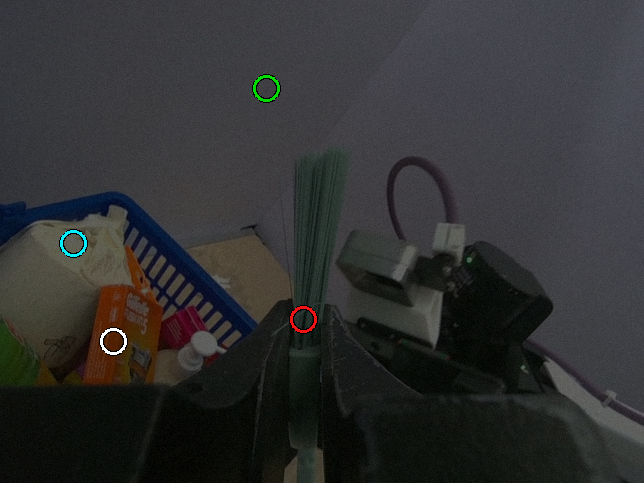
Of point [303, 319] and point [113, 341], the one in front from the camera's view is point [303, 319].
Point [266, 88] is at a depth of 0.62 m.
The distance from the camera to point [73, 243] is 0.37 m.
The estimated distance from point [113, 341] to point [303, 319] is 0.30 m.
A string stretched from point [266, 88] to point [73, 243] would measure 0.38 m.
